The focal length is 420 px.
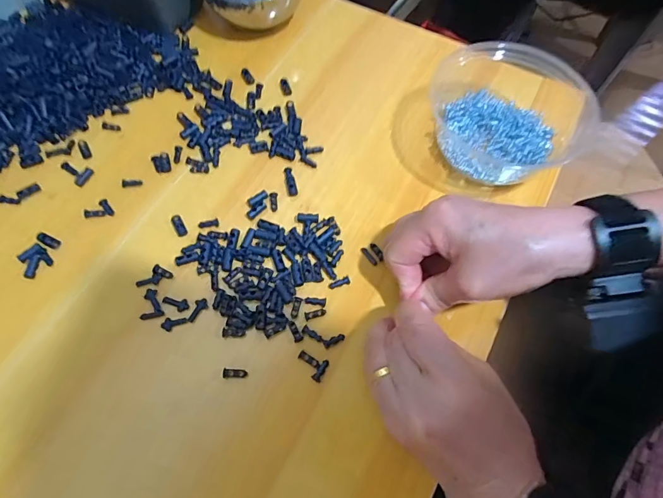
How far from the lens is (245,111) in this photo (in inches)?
16.09

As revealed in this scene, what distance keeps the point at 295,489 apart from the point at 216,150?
285mm

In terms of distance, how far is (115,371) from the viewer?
0.301 metres

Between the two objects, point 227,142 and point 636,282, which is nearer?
point 636,282

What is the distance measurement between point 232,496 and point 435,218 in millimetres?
221

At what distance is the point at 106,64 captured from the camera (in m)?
0.419

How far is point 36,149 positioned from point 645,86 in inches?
54.13

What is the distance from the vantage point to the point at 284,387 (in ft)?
0.983

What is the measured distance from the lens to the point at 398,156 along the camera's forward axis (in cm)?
39.2

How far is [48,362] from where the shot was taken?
302mm

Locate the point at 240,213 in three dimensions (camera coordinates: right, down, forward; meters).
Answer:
(-0.078, -0.031, 0.361)

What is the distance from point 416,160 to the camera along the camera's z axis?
0.391 m

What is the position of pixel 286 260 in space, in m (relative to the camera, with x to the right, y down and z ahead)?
(-0.036, 0.009, 0.342)

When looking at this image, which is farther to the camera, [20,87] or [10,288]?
[20,87]

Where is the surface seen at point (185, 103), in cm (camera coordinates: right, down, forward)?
(-14.3, -14.2, 41.2)

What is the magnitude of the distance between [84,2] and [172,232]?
32.2cm

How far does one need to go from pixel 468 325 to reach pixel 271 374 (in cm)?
15.5

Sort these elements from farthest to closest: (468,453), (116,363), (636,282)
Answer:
(116,363)
(636,282)
(468,453)

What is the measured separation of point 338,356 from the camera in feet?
1.018

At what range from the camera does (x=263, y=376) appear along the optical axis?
303mm

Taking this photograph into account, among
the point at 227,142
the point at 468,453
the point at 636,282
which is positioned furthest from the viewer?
the point at 227,142

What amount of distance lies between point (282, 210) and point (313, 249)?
47 millimetres

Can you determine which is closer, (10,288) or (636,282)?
(636,282)
